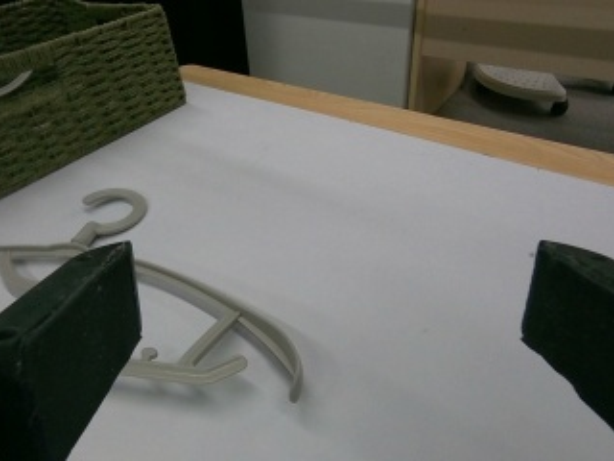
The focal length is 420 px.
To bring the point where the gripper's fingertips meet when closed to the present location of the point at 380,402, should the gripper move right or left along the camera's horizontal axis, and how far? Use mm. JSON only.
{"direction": "right", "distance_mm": 36}

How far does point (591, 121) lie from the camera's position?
161.8cm

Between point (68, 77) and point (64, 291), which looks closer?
point (64, 291)

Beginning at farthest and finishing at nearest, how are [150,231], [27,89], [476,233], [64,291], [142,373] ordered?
[27,89]
[150,231]
[476,233]
[142,373]
[64,291]

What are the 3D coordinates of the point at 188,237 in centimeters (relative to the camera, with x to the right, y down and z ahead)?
(-9.9, 0.6, 34.8)

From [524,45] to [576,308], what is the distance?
4.781 ft

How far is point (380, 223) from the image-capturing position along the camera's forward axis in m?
0.35

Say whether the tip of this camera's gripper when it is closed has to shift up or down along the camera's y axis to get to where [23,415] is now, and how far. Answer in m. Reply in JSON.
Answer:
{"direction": "down", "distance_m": 0.019}

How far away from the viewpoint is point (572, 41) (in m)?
1.21

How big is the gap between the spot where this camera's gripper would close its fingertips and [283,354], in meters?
0.15

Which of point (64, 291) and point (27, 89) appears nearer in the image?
point (64, 291)

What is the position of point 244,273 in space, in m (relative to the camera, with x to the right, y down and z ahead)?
(-0.047, 0.032, 0.312)

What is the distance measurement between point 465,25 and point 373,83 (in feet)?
1.18

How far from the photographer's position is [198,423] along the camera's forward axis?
22.7 cm

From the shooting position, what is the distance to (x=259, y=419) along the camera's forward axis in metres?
0.23

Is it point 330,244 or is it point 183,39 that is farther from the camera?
point 183,39

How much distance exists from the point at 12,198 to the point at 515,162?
51.1cm

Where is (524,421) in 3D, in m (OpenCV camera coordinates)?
(0.113, 0.099, 0.219)

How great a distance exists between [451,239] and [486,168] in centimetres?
11.0

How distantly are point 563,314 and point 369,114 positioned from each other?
47.7 cm

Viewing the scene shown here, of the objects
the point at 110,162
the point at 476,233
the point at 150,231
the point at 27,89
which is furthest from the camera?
the point at 110,162

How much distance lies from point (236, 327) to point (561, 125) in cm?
173.9

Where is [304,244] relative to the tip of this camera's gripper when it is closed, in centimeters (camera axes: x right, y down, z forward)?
(-0.7, 0.5, 21.9)

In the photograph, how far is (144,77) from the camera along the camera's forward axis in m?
0.49

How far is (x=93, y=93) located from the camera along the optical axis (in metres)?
0.45

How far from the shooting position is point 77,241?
0.34 m

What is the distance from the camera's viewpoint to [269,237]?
1.122 feet
